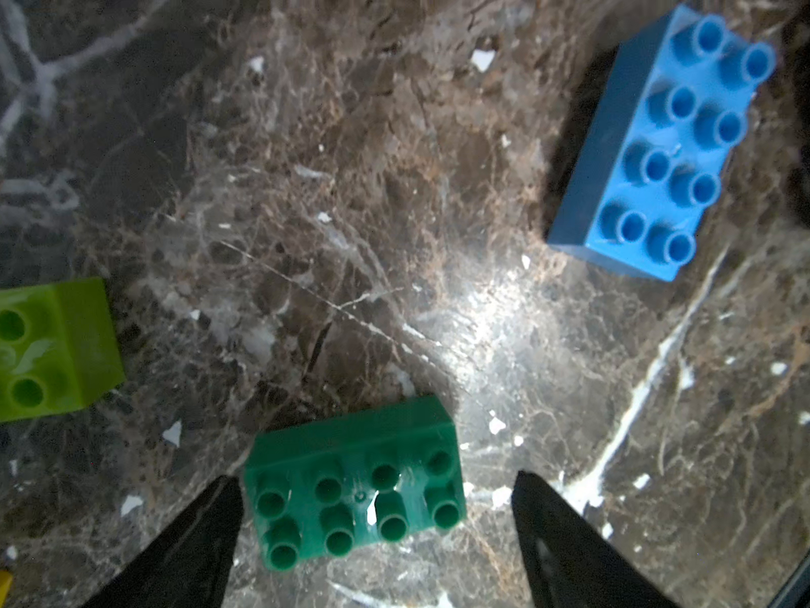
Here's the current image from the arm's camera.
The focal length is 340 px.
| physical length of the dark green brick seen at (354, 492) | 0.062 m. |
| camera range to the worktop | 0.111 m. |
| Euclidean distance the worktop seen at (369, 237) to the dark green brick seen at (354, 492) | 0.073 m. |
